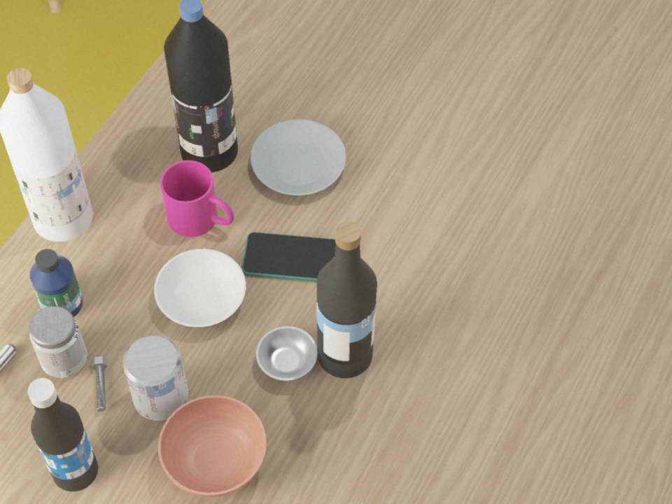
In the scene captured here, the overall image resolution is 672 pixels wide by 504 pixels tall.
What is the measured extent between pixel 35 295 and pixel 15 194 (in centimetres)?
119.3

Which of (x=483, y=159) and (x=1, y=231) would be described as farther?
(x=1, y=231)

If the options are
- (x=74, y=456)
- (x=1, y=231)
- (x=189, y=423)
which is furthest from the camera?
(x=1, y=231)

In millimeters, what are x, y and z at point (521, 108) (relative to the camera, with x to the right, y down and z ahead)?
(291, -224, 1956)

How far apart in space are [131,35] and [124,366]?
1.750 meters

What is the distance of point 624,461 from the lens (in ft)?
5.360

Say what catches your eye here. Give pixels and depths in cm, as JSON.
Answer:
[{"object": "jar", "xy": [57, 341], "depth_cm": 161.7}]

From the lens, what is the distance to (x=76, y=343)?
1.648m

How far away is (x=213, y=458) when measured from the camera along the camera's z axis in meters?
1.628

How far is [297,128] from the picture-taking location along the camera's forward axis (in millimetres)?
1912

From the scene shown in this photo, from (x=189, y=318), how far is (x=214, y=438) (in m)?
0.186

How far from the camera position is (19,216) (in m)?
2.866

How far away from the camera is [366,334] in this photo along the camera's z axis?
161.5 centimetres

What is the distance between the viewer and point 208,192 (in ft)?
5.772

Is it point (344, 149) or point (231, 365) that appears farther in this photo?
point (344, 149)

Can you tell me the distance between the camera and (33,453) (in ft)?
5.364

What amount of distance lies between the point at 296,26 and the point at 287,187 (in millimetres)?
331

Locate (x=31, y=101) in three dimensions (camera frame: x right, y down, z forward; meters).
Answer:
(-0.389, -0.193, 1.596)
